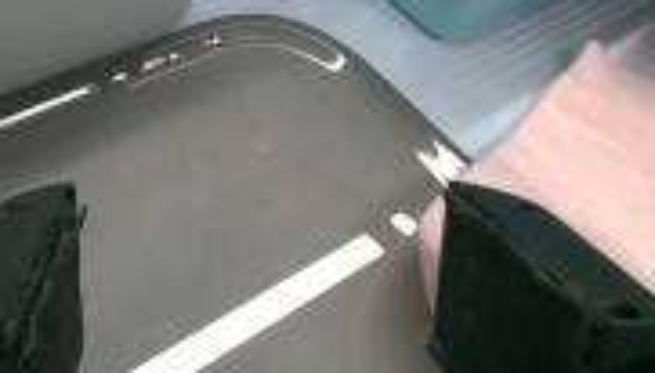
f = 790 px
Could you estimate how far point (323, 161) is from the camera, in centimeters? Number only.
21.0
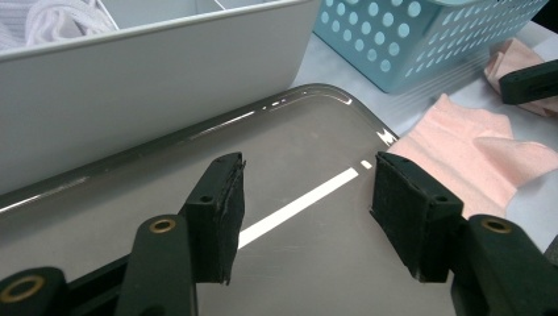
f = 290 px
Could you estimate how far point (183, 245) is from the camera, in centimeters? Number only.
6.0
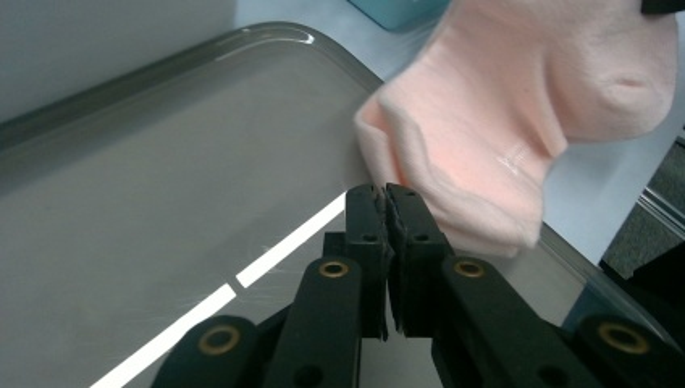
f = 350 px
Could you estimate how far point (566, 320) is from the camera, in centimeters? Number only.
12.9
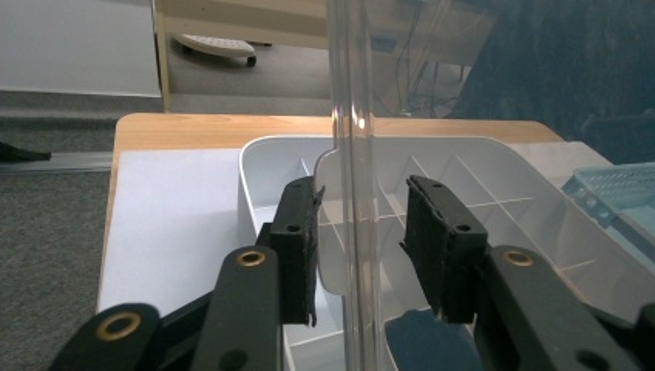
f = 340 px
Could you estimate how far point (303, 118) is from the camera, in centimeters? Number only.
48.8
